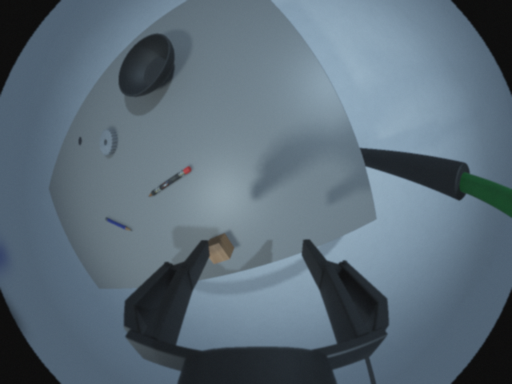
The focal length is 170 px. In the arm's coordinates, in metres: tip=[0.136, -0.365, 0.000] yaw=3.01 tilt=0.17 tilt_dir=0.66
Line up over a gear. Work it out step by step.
Gear: at (111, 142)
Where the gripper would land: (262, 213)
Gap right in the picture ≈ -0.295 m
Gap up in the picture ≈ 0.132 m
Picture right, in the arm's axes = (cos(yaw), sin(yaw)) = (cos(3.01), sin(3.01)) = (-0.991, 0.131)
Picture up, in the arm's axes = (-sin(yaw), cos(yaw)) = (-0.131, -0.991)
Move = gap right × picture right + gap up × picture up = -0.295 × (-0.991, 0.131) + 0.132 × (-0.131, -0.991) = (0.275, -0.169) m
Target = tip + move = (0.136, -0.365) + (0.275, -0.169) = (0.411, -0.534) m
Distance to move = √(0.275² + (-0.169)²) = 0.323 m
Lined up before moving (within 0.02 m)? 0.323 ≥ 0.02, so no
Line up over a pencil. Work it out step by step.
Pencil: at (170, 181)
Where the gripper would land: (262, 213)
Gap right in the picture ≈ -0.149 m
Gap up in the picture ≈ 0.051 m
Picture right, in the arm's axes = (cos(yaw), sin(yaw)) = (cos(3.01), sin(3.01)) = (-0.991, 0.131)
Picture up, in the arm's axes = (-sin(yaw), cos(yaw)) = (-0.131, -0.991)
Move = gap right × picture right + gap up × picture up = -0.149 × (-0.991, 0.131) + 0.051 × (-0.131, -0.991) = (0.141, -0.070) m
Target = tip + move = (0.136, -0.365) + (0.141, -0.070) = (0.277, -0.435) m
Distance to move = √(0.141² + (-0.070)²) = 0.157 m
Lined up before moving (within 0.02 m)? 0.157 ≥ 0.02, so no
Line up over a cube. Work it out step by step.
Cube: at (220, 248)
Where the gripper would land: (262, 213)
Gap right in the picture ≈ -0.062 m
Gap up in the picture ≈ -0.049 m
Picture right, in the arm's axes = (cos(yaw), sin(yaw)) = (cos(3.01), sin(3.01)) = (-0.991, 0.131)
Picture up, in the arm's axes = (-sin(yaw), cos(yaw)) = (-0.131, -0.991)
Move = gap right × picture right + gap up × picture up = -0.062 × (-0.991, 0.131) + (-0.049) × (-0.131, -0.991) = (0.068, 0.040) m
Target = tip + move = (0.136, -0.365) + (0.068, 0.040) = (0.204, -0.325) m
Distance to move = √(0.068² + 0.040²) = 0.079 m
Lined up before moving (within 0.02 m)? 0.079 ≥ 0.02, so no
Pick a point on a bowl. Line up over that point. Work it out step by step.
Bowl: at (146, 66)
Where the gripper would land: (262, 213)
Gap right in the picture ≈ -0.210 m
Gap up in the picture ≈ 0.269 m
Picture right, in the arm's axes = (cos(yaw), sin(yaw)) = (cos(3.01), sin(3.01)) = (-0.991, 0.131)
Picture up, in the arm's axes = (-sin(yaw), cos(yaw)) = (-0.131, -0.991)
Move = gap right × picture right + gap up × picture up = -0.210 × (-0.991, 0.131) + 0.269 × (-0.131, -0.991) = (0.173, -0.294) m
Target = tip + move = (0.136, -0.365) + (0.173, -0.294) = (0.309, -0.659) m
Distance to move = √(0.173² + (-0.294)²) = 0.341 m
Lined up before moving (within 0.02 m)? 0.341 ≥ 0.02, so no
